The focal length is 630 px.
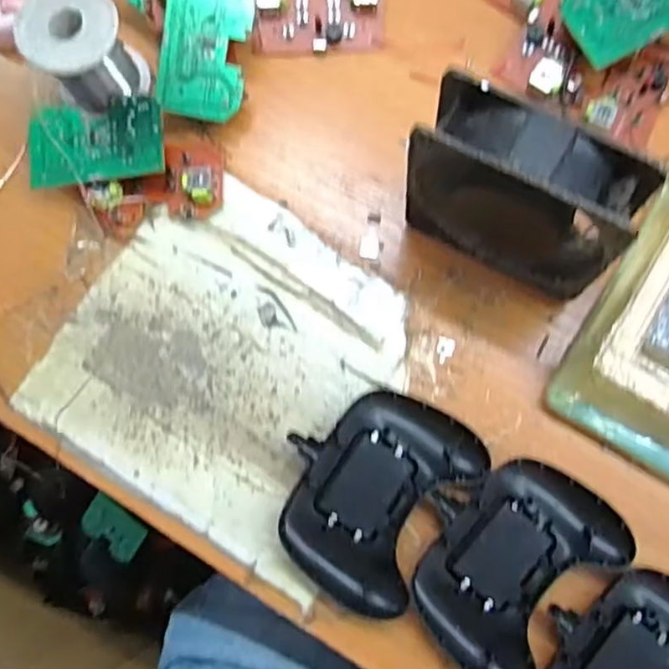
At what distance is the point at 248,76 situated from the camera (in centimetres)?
44.9

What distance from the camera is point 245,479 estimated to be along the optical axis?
389mm

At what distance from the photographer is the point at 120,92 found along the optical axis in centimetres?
43.3

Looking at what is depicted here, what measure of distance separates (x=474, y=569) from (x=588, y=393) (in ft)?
0.41

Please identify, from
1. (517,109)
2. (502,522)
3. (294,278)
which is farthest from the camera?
(294,278)

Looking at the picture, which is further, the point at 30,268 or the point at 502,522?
the point at 30,268

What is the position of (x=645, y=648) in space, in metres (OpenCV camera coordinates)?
(0.177, 0.179, 0.347)

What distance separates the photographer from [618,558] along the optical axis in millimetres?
353

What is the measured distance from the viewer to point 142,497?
39.3 cm

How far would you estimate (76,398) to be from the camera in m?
0.41

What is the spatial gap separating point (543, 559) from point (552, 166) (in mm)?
224

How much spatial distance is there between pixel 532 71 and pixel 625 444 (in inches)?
10.05

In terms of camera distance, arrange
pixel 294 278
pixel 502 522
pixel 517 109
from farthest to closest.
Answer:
pixel 294 278
pixel 502 522
pixel 517 109

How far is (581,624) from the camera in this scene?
1.150ft

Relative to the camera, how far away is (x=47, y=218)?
1.447 feet

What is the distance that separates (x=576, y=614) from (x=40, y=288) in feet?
1.28

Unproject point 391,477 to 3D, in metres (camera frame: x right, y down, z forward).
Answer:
(0.034, 0.086, 0.373)

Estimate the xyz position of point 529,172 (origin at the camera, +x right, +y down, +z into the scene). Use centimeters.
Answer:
(9.1, -7.6, 29.1)

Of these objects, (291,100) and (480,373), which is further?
(291,100)

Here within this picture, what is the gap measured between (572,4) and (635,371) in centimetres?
24.5

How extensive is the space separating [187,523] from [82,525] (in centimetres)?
55.0

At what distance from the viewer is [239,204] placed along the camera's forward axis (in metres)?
0.43

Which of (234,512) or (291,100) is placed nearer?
(234,512)
